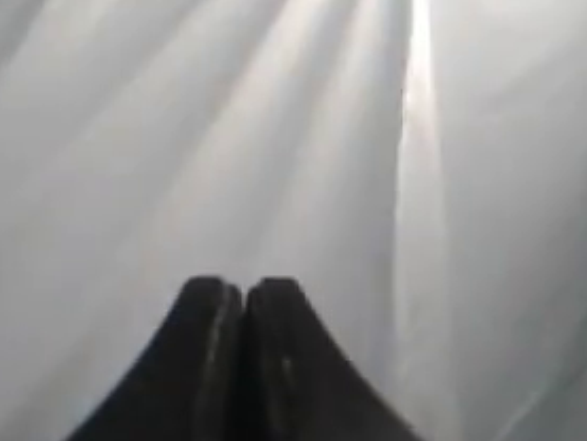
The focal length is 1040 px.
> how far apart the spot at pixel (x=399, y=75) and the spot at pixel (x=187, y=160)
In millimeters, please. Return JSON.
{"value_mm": 267}
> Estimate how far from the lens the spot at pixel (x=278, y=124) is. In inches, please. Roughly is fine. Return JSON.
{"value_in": 47}
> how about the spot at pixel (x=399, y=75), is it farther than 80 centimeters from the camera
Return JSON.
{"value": true}
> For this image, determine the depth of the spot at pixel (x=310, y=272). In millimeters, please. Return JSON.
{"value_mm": 1165}
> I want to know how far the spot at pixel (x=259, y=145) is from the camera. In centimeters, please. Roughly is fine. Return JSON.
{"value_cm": 119}
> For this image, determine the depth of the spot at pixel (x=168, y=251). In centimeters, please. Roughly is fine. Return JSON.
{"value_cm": 117}
